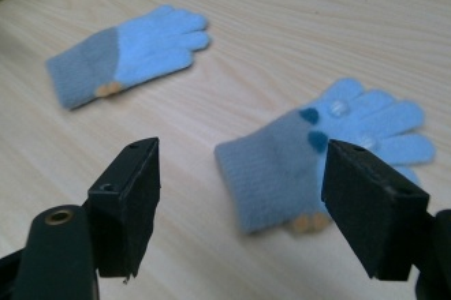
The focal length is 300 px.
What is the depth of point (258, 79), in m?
0.23
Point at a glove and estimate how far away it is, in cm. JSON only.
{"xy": [144, 49], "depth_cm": 24.2}
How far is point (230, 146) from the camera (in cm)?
18.3
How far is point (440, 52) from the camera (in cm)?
22.3
